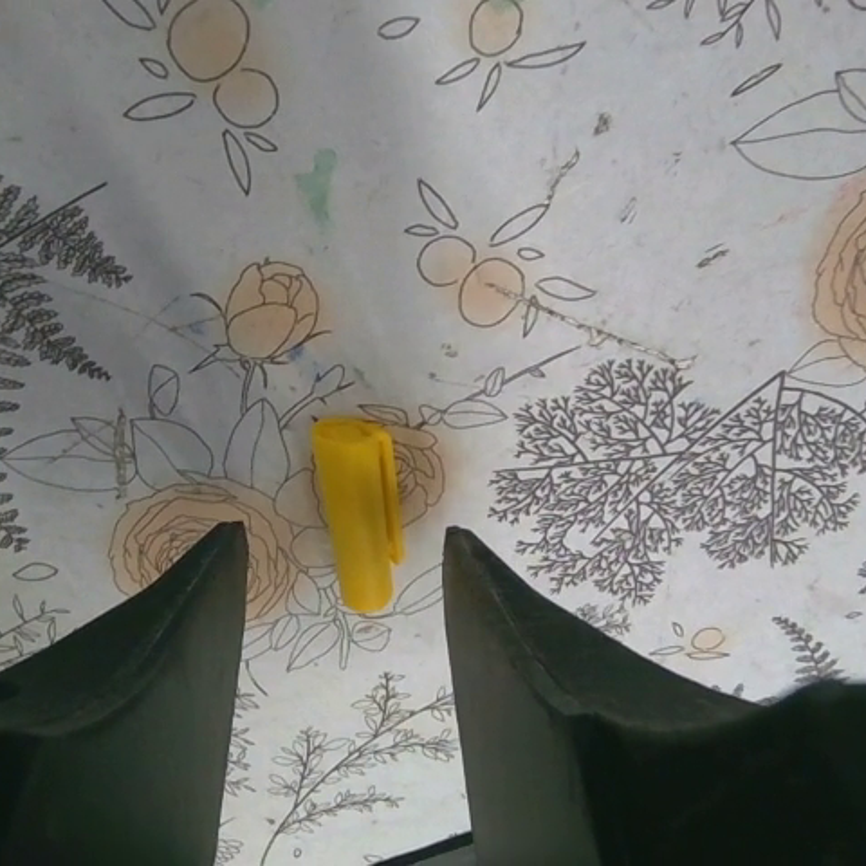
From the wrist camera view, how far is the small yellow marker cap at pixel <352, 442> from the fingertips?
Approximately 19 mm.
